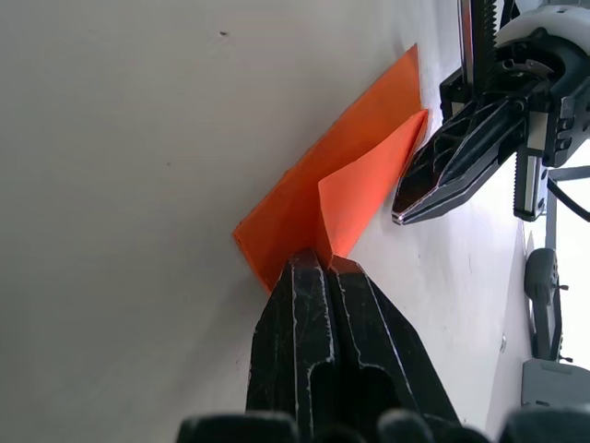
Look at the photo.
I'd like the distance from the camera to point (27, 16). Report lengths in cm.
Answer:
roughly 6.2 centimeters
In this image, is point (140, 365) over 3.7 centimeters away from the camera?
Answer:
yes
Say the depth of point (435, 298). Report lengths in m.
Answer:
roughly 0.202 meters
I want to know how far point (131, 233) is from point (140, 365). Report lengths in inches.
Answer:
roughly 1.1 inches
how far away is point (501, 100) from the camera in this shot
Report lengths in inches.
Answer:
roughly 6.1 inches
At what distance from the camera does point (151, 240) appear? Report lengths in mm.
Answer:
roughly 78 millimeters
